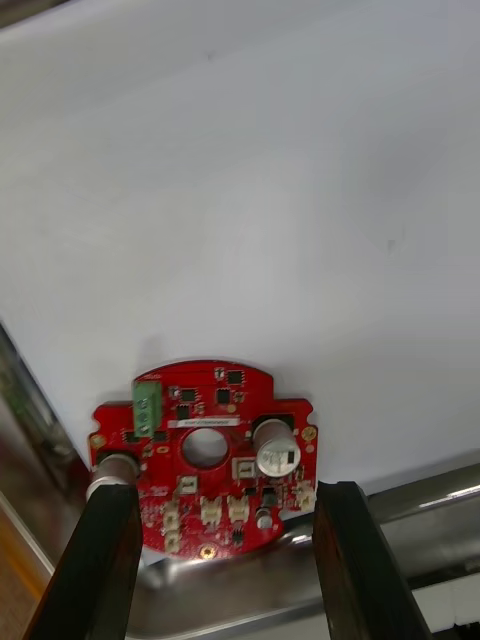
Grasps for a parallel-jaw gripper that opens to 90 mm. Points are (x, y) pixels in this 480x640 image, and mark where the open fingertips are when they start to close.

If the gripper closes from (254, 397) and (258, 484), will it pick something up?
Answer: Yes

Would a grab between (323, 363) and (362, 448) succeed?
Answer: No

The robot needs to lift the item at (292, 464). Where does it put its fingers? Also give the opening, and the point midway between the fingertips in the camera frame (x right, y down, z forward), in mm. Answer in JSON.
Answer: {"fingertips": [[226, 454], [321, 426]], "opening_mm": 38, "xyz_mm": [17, 51, 153]}

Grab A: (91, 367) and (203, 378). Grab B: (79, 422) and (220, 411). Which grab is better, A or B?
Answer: B

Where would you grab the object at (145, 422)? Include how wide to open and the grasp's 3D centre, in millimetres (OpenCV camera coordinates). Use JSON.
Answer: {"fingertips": [[75, 417], [221, 407]], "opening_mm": 56, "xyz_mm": [-31, 39, 150]}

